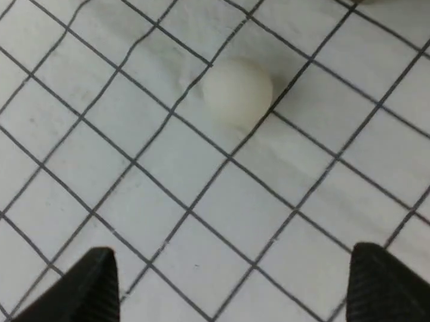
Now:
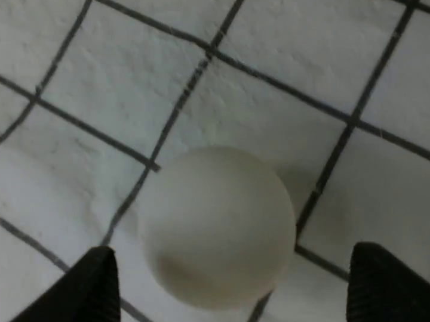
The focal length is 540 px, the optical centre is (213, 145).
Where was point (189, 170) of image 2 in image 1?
[231, 63]
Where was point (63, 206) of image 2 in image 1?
[164, 78]
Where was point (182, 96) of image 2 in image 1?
[231, 35]
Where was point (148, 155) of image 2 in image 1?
[209, 60]
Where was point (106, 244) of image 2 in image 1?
[183, 98]
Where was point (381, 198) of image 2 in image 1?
[315, 95]
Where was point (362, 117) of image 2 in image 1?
[315, 58]
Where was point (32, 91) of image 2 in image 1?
[155, 21]
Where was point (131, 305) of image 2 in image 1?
[191, 127]
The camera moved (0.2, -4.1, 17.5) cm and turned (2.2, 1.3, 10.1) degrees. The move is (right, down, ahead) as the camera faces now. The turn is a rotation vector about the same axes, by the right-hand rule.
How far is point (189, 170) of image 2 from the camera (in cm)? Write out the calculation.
In image 1: (231, 63)
Lens distortion: small
Without the rotation = (231, 63) rotated by (-2.2, -1.3, -10.1) degrees = (206, 83)
Shift in y = 83 - 170 = -87 px
Pixels from centre = 83 - 145 = -62 px
Depth = (focal length * move down - pixels from centre * move ahead) / shift = (540 * (-4.1) - (-62) * 17.5) / (-87) = (-2214 - (-1085)) / (-87) = -1129 / (-87) = 13.0 cm
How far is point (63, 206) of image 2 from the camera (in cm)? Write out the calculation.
In image 1: (164, 78)
Lens distortion: small
Without the rotation = (164, 78) rotated by (-2.2, -1.3, -10.1) degrees = (143, 109)
Shift in y = 109 - 206 = -97 px
Pixels from centre = 109 - 145 = -36 px
Depth = (focal length * move down - pixels from centre * move ahead) / shift = (540 * (-4.1) - (-36) * 17.5) / (-97) = (-2214 - (-630)) / (-97) = -1584 / (-97) = 16.3 cm
